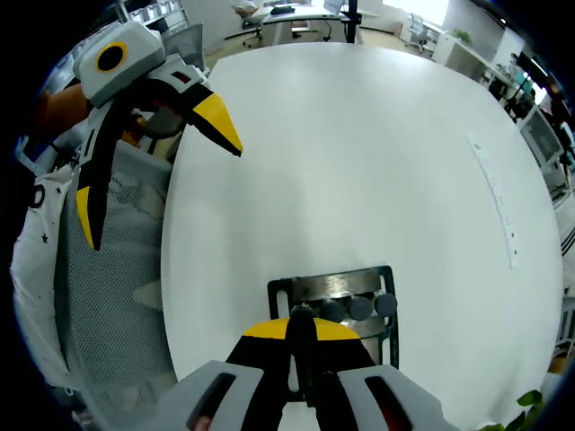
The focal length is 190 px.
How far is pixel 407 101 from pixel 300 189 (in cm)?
31.9

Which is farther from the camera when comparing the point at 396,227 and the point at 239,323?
the point at 396,227

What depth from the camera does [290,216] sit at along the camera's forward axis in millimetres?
223

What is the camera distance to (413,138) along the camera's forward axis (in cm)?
25.0

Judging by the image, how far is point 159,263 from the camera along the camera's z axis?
0.242 meters

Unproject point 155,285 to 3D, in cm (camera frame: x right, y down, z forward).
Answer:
(-21.9, 8.8, 23.0)

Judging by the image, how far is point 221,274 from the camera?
209 millimetres

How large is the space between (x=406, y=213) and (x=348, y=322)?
0.514ft

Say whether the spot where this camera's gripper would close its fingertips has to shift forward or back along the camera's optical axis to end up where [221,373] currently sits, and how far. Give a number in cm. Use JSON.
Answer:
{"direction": "back", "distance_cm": 7.3}

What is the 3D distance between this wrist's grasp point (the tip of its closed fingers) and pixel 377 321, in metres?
0.073

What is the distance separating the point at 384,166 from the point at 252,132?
20.6 cm

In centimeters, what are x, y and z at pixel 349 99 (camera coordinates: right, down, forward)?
(9.9, -23.8, 28.2)

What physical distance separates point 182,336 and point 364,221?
0.275 metres

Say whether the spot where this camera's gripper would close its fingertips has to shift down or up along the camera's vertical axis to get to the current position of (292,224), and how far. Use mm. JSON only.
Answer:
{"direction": "up", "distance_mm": 67}

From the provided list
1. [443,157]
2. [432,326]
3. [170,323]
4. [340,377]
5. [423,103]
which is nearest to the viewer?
[340,377]

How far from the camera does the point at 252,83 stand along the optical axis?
0.316 meters

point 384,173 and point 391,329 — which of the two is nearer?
point 391,329

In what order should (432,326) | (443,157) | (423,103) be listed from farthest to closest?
(423,103) > (443,157) > (432,326)

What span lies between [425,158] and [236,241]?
0.305m

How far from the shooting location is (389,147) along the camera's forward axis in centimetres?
24.6

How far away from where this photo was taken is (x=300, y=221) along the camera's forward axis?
0.221 metres

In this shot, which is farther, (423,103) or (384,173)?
(423,103)

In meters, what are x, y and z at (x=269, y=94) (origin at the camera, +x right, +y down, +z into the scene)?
(-0.052, -0.256, 0.297)

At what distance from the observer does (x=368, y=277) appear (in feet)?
0.510

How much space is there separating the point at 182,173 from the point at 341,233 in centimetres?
25.4

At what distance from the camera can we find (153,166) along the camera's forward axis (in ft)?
0.779

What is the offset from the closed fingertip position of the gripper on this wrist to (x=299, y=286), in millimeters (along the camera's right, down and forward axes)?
(-1, -12, 32)
